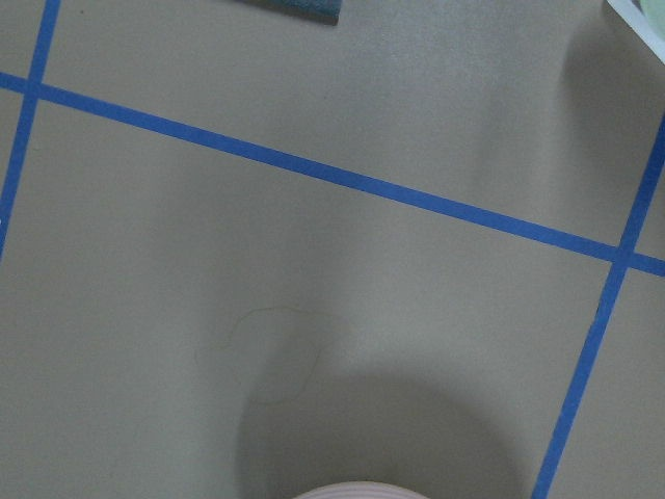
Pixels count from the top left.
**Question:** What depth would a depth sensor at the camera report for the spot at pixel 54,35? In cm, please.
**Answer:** roughly 31.4 cm

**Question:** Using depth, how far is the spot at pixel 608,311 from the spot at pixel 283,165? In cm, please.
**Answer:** roughly 22.8 cm

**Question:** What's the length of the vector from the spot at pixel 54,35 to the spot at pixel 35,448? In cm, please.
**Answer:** roughly 28.4 cm

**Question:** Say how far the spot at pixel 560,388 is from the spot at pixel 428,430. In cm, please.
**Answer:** roughly 9.0 cm

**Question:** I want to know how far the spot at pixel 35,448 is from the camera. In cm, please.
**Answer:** roughly 34.0 cm

